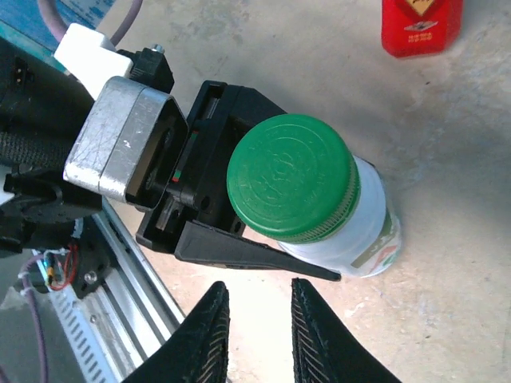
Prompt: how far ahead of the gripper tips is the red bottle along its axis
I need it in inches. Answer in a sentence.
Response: Moving straight along its axis, the tool tip reaches the level of the red bottle after 8.4 in.

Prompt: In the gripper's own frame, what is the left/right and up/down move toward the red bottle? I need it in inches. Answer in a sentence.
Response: The alignment correction needed for the red bottle in the gripper's frame is 5.0 in right and 2.9 in up.

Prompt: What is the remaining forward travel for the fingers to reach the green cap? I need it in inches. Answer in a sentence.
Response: Depth-wise, along the approach, the green cap lies in front of the fingers by 0.5 in.

